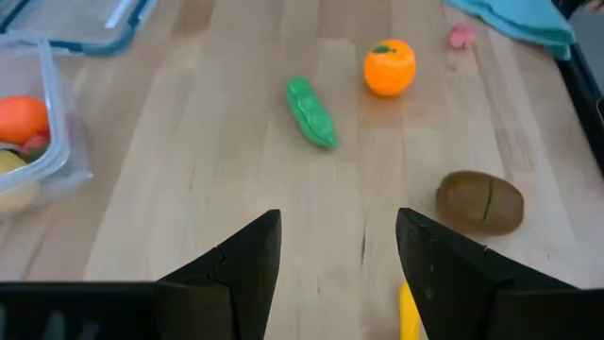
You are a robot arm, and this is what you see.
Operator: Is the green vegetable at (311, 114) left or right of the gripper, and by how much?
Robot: left by 0.4 cm
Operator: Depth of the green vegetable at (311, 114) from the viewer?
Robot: 29.0 cm
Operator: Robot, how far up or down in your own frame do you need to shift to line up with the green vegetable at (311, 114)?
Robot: up by 0.8 cm
